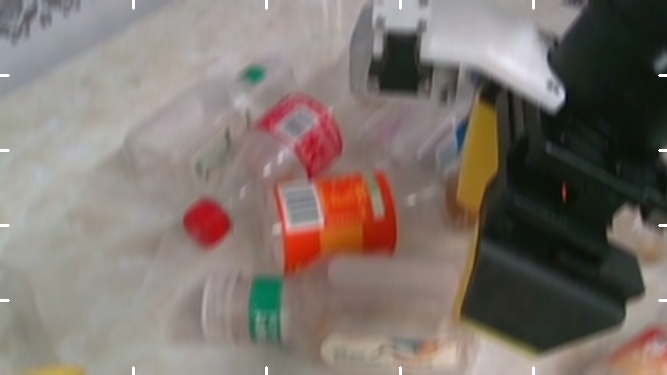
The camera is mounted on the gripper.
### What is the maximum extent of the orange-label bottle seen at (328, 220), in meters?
0.076 meters

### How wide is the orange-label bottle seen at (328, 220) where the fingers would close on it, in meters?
0.048 meters

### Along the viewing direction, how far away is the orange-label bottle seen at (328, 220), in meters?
0.423 meters

